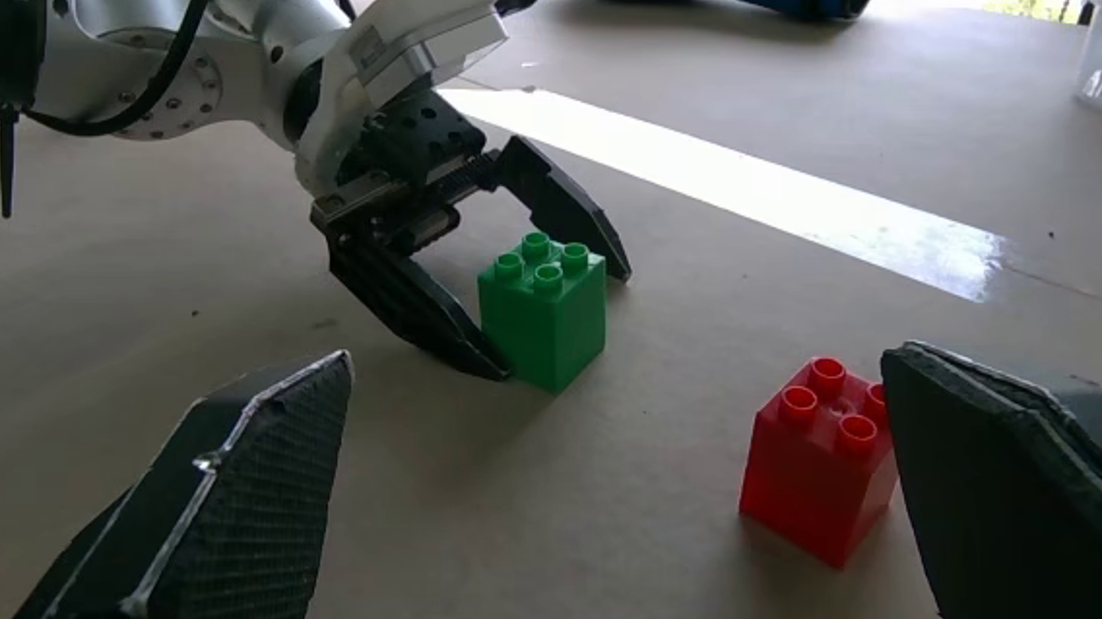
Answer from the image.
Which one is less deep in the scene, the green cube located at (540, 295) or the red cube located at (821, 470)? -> the red cube
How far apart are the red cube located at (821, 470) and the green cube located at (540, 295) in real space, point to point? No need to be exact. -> approximately 10 cm
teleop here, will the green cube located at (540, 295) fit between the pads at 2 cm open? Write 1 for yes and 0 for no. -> 0
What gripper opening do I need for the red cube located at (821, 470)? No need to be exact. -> approximately 4 cm
